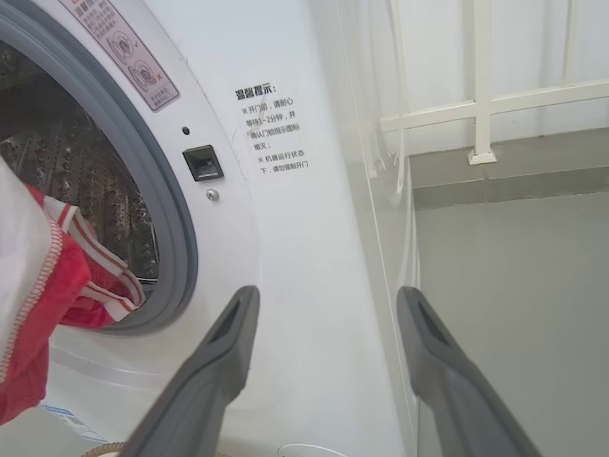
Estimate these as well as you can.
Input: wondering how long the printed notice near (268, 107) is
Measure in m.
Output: 0.046
